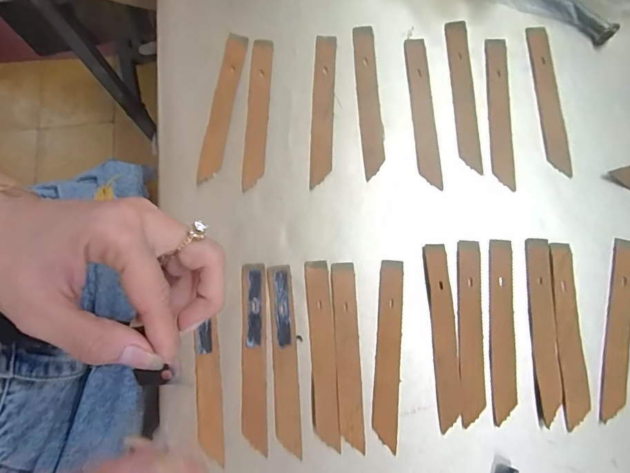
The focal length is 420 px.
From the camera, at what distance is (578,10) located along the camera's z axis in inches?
13.40

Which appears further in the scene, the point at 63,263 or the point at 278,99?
the point at 278,99

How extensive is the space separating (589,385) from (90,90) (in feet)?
4.43

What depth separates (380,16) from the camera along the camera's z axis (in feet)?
1.14

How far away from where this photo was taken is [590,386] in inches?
11.43

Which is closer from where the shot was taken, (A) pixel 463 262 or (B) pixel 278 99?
(A) pixel 463 262

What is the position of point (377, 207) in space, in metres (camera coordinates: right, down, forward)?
(0.047, -0.022, 0.319)

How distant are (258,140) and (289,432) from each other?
213 mm

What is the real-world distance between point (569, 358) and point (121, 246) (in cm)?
29.5

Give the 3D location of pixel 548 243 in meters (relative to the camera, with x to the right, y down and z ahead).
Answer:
(0.170, 0.005, 0.309)

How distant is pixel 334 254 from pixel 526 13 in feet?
0.84

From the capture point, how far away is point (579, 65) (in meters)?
0.34

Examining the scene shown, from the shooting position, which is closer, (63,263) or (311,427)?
(63,263)

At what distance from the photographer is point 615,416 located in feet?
0.93

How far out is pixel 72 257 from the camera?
0.19 metres

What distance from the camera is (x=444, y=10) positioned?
0.35 metres

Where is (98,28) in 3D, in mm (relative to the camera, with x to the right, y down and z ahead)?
(-376, -360, 734)

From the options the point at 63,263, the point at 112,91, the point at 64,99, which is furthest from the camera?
the point at 64,99

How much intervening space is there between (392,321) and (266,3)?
278 millimetres

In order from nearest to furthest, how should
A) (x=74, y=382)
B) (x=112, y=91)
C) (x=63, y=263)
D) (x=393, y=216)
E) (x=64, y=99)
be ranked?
(x=63, y=263) < (x=393, y=216) < (x=74, y=382) < (x=112, y=91) < (x=64, y=99)

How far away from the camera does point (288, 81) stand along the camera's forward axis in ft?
1.12

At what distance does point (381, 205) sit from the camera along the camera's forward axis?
31.9cm

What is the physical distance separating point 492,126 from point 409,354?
0.617ft
